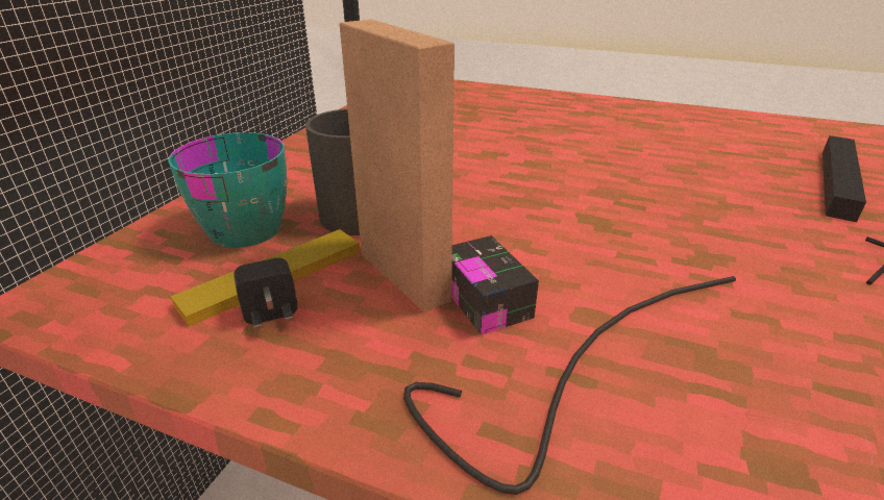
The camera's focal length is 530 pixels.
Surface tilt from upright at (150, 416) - 0 degrees
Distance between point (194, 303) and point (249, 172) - 5 inches
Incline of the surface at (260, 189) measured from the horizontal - 84 degrees
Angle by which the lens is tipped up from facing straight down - 58 degrees
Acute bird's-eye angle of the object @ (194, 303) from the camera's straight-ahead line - 48 degrees
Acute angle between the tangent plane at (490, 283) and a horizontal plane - 0 degrees
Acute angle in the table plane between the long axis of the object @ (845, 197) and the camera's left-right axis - 60 degrees
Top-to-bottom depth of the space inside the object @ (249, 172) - 3 inches
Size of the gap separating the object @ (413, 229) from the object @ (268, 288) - 3 inches
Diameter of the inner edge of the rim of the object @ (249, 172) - 4 inches
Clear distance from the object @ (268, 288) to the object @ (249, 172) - 3 inches
